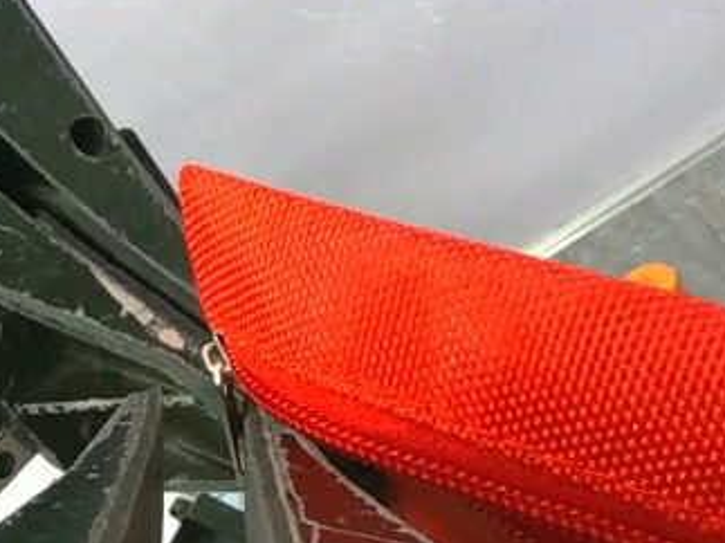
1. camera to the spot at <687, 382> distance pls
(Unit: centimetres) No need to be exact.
That's 12 centimetres.
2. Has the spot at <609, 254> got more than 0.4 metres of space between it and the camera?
Yes.
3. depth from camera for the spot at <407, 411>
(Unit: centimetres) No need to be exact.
Somewhere near 13 centimetres.
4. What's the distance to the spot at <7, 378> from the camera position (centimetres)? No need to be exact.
About 18 centimetres.
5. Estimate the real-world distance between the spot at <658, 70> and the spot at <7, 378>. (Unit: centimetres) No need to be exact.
About 64 centimetres, straight-line.
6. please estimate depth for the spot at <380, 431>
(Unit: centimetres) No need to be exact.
Roughly 13 centimetres.
